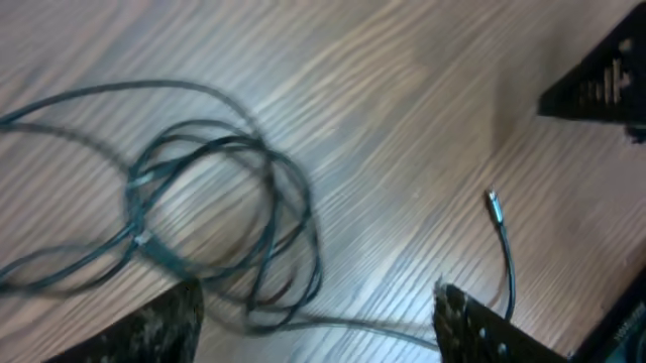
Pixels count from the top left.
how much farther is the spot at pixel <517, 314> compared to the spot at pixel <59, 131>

around 73 mm

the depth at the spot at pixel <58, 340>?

around 230 mm

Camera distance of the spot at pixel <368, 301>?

around 275 mm

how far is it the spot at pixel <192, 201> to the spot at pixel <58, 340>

around 133 mm

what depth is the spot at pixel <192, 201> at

around 247 mm

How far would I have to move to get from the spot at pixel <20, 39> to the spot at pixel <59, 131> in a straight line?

around 67 mm

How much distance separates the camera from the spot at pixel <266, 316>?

around 259 mm

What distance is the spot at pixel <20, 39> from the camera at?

around 225 mm

